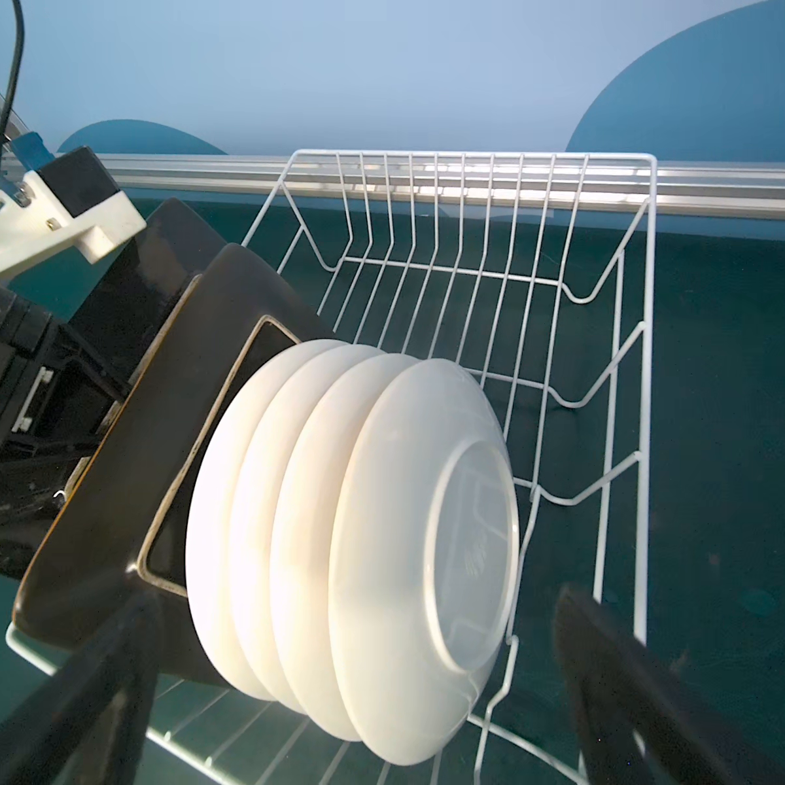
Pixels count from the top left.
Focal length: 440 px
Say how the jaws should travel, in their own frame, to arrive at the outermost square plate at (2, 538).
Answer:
16.1 centimeters to the left, then 7.0 centimeters down, then 8.5 centimeters forward
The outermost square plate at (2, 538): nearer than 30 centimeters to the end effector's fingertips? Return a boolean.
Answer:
true
